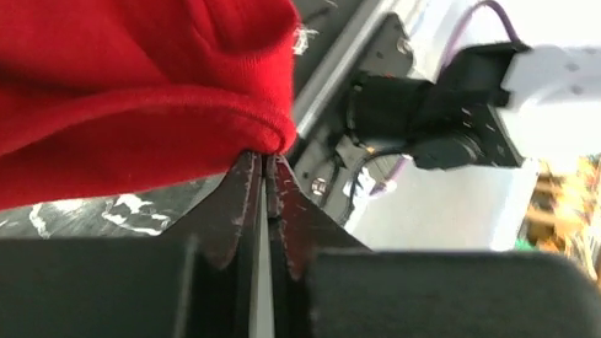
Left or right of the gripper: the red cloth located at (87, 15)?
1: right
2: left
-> 2
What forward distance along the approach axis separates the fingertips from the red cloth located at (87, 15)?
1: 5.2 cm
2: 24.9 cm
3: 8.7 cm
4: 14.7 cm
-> 1
